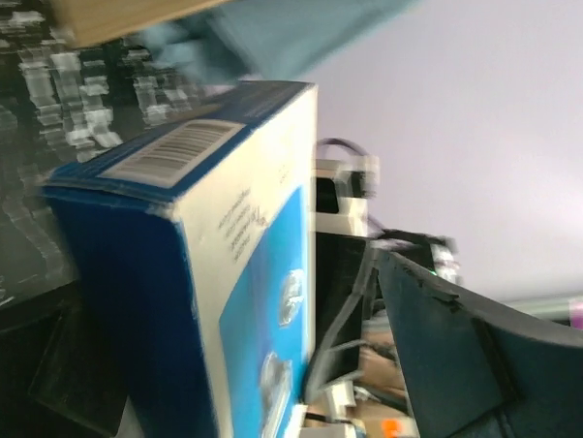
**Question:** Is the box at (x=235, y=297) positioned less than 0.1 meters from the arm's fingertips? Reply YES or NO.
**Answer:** YES

